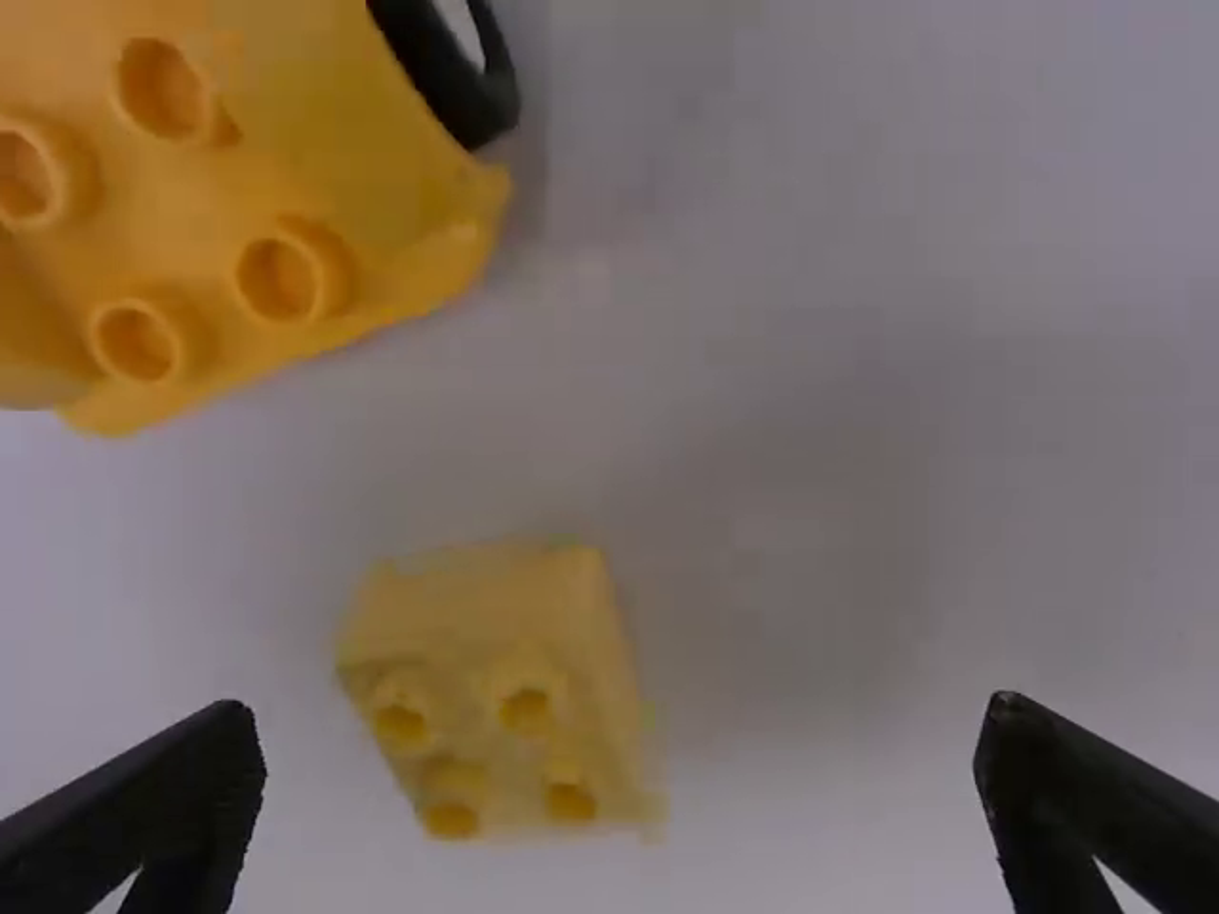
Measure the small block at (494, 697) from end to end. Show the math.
Physical span ≈ 4.0 cm
Endpoints: (470, 549), (516, 832)
Span in pixels = √((516 − 470)² + (832 − 549)²) = 287 px
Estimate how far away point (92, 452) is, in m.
0.103
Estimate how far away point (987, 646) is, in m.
0.108
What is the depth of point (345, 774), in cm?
13.1
